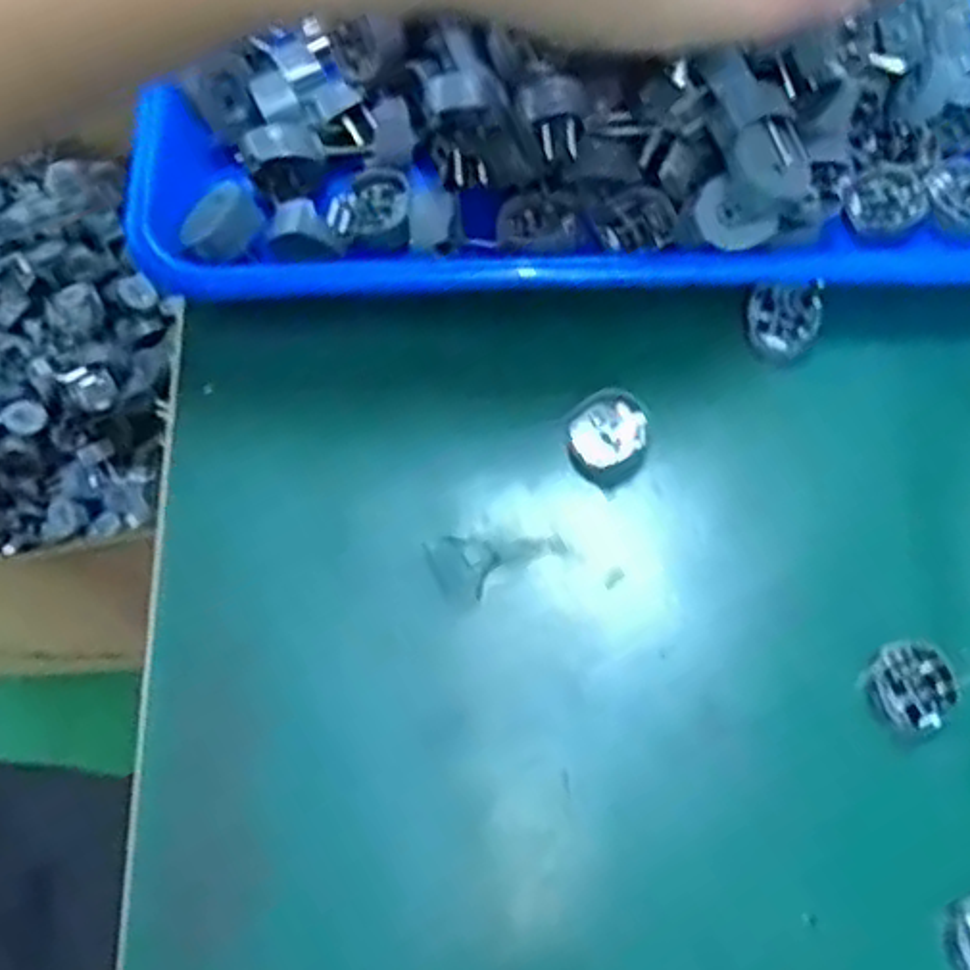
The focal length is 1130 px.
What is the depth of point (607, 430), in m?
0.390
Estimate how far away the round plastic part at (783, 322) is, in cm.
39.3
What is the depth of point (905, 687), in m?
0.349
